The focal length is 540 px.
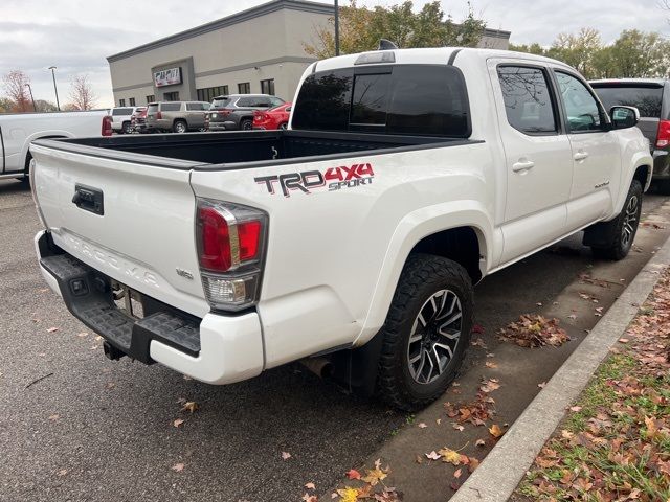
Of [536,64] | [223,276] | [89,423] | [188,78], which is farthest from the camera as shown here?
[188,78]

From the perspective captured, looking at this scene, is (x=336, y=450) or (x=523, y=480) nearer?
(x=523, y=480)

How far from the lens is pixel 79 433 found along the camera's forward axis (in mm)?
2951

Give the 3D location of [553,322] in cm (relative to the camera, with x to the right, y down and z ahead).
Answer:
(173, 57, 424)

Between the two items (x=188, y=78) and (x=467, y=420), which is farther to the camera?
(x=188, y=78)

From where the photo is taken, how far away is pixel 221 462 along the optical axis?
2707mm

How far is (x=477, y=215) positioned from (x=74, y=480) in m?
2.52

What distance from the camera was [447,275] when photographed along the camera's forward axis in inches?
116

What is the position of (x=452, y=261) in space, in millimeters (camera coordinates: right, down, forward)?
(679, 63, 3088)

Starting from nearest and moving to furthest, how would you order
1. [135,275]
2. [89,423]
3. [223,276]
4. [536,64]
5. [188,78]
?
[223,276] → [135,275] → [89,423] → [536,64] → [188,78]

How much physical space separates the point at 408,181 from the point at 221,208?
1.02 meters

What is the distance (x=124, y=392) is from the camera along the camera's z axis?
336 cm

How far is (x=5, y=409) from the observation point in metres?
3.20

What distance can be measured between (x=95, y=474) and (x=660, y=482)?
8.44 feet

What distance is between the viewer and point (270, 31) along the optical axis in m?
33.3

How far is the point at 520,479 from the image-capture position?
2.35 meters

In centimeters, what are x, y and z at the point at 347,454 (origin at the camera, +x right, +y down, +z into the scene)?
(6, 105, 275)

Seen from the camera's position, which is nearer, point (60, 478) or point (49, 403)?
point (60, 478)

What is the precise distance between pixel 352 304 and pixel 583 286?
3510 mm

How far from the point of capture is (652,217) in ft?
25.8

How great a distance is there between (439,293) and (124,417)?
6.36 ft

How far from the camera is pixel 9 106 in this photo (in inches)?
2435

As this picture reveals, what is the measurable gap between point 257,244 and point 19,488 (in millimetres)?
1744
